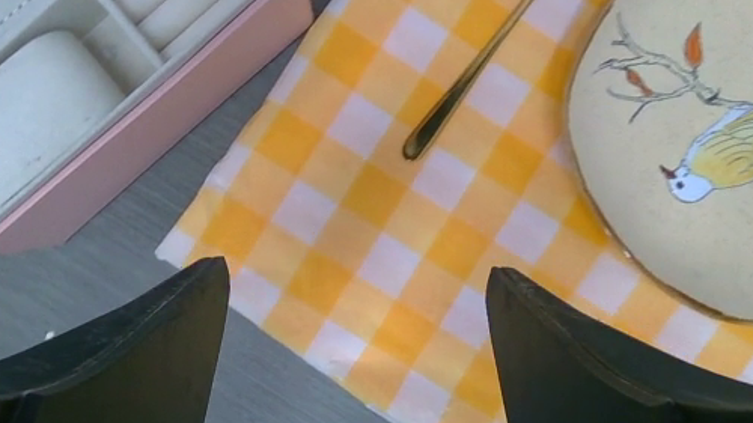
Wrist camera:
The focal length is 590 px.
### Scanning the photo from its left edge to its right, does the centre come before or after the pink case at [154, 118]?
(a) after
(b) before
a

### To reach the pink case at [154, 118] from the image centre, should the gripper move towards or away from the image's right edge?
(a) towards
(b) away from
b

